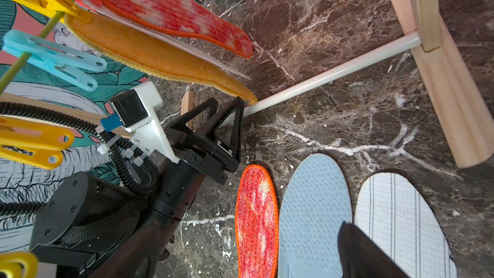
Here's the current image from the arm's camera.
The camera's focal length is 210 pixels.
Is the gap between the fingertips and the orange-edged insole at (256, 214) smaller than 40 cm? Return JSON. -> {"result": true}
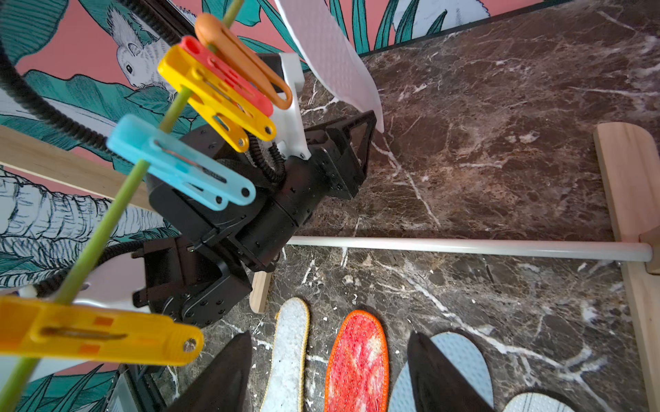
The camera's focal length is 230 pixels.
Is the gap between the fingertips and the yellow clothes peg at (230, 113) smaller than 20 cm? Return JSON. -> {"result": true}
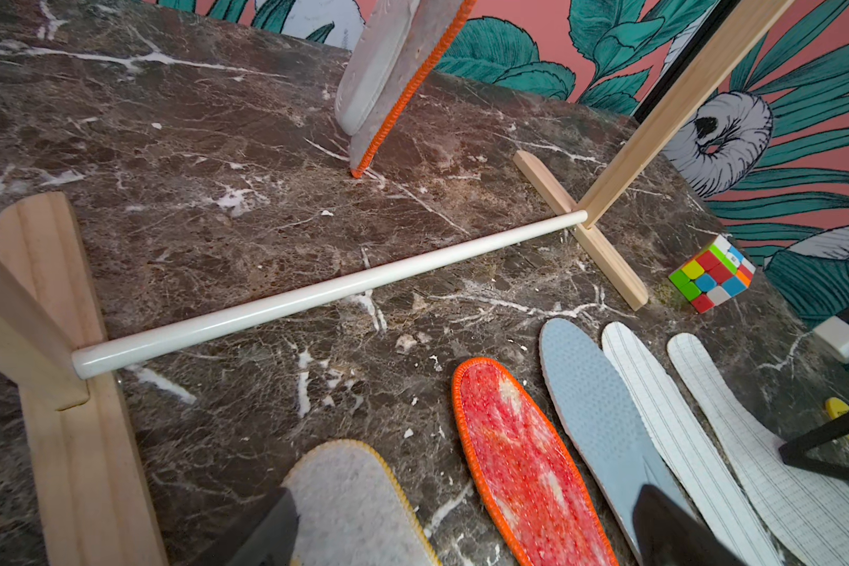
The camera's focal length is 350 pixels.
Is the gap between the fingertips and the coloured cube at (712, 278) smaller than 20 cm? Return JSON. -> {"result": false}
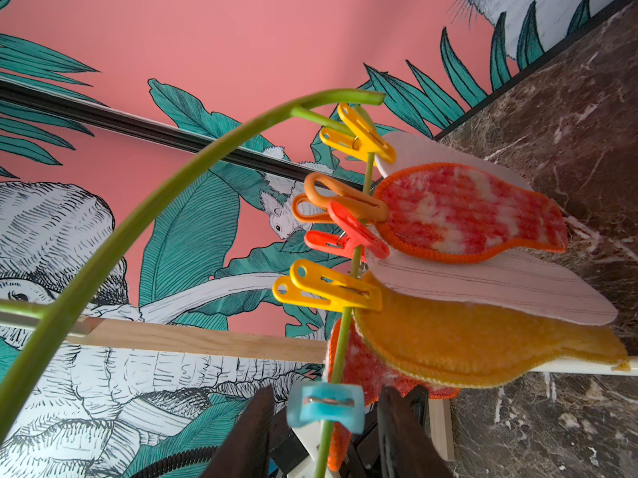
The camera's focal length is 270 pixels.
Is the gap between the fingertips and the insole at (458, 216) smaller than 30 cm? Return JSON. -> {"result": true}
